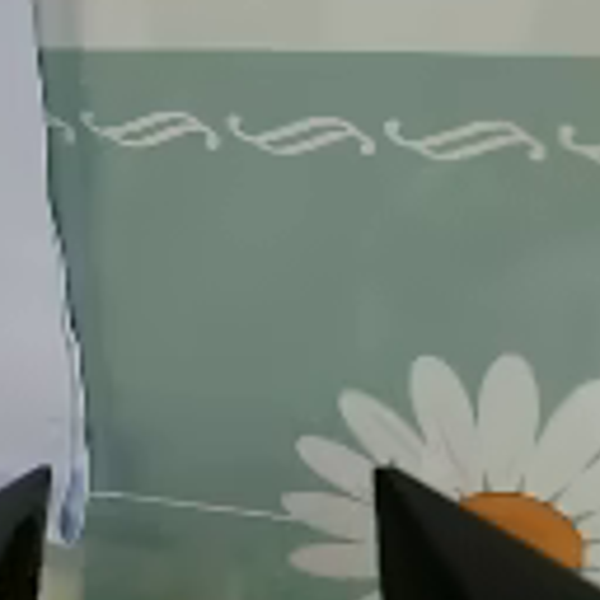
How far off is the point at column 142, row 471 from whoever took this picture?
31.1 centimeters.
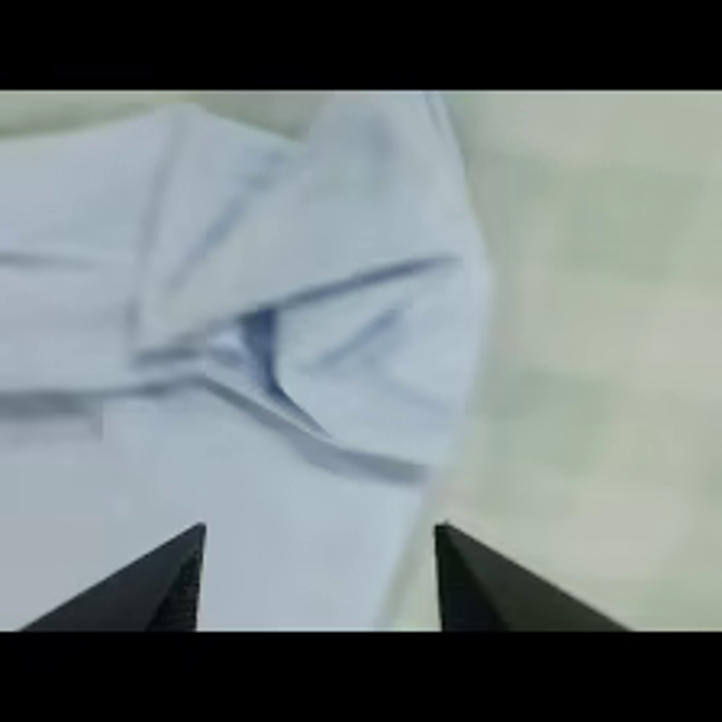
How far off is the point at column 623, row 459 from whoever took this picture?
28.6 centimeters.
